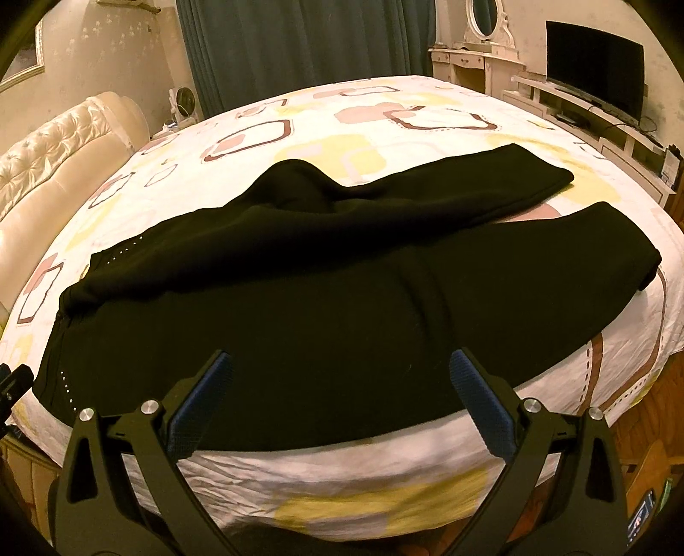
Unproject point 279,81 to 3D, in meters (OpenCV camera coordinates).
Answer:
(-0.649, -2.022, 2.126)

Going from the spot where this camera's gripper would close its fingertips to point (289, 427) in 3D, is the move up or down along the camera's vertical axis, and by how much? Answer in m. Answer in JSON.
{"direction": "down", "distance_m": 0.056}

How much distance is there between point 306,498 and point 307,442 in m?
0.049

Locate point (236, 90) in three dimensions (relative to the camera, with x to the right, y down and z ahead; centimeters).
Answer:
(-112.0, -197.5, 210.7)

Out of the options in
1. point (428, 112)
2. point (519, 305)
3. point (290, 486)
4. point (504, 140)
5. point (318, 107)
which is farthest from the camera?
point (318, 107)

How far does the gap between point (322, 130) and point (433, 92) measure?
0.582m

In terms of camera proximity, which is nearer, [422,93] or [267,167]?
[267,167]

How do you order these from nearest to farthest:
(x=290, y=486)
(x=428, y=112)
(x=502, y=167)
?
(x=290, y=486) → (x=502, y=167) → (x=428, y=112)

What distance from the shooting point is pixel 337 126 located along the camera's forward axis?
0.523m

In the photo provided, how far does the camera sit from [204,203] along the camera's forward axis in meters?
0.369

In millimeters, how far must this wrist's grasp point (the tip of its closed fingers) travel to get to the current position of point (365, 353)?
41

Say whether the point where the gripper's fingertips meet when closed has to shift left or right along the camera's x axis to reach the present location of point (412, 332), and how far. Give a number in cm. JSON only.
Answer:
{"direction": "right", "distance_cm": 4.6}

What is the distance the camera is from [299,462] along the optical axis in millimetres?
129

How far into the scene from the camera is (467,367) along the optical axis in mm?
92

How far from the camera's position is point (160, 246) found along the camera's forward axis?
0.246 meters

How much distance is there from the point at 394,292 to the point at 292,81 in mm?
2872

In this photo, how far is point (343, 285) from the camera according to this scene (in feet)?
0.668

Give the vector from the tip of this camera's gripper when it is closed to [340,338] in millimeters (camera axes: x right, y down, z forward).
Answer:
(-2, 5, 45)

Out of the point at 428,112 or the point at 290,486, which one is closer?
the point at 290,486

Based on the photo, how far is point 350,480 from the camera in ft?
0.399

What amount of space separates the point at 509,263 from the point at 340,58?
9.567 feet

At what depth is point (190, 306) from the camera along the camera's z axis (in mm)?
209

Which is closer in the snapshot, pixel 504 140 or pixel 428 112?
pixel 504 140

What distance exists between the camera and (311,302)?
197mm

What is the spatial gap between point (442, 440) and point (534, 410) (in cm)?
8.6

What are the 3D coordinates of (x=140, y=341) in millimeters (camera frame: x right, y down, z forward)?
(-189, 61, 188)

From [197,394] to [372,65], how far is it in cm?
311.5
